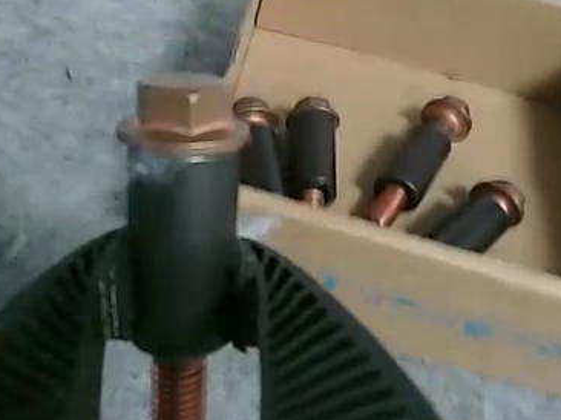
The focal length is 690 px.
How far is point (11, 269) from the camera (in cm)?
21.0
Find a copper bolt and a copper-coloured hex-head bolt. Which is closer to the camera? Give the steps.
Copper bolt: pixel (178, 380), depth ~ 12.0 cm
Copper-coloured hex-head bolt: pixel (448, 123), depth ~ 27.1 cm
Comparison: 12.0 < 27.1
Closer to the camera: copper bolt
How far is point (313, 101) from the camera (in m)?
0.264
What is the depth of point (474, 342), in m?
0.203
